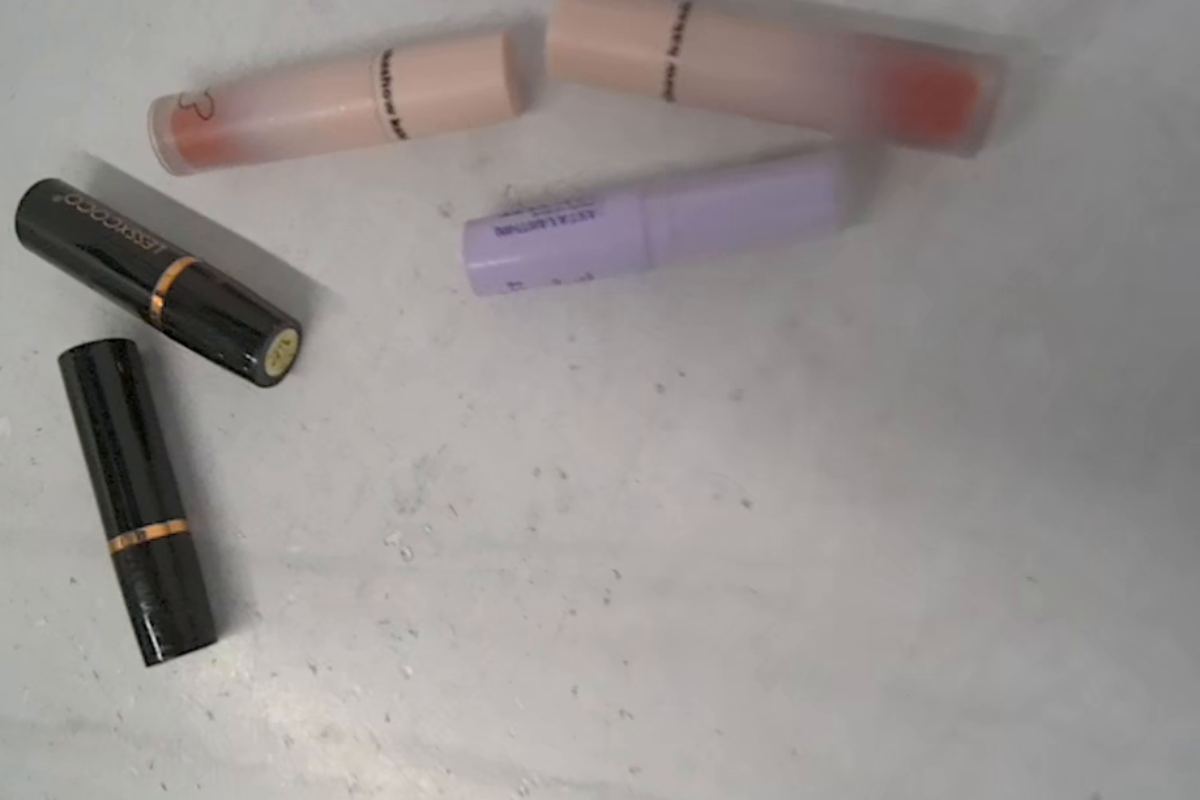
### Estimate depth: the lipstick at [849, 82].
Approximately 17.7 cm.

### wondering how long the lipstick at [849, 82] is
Approximately 9.1 cm.

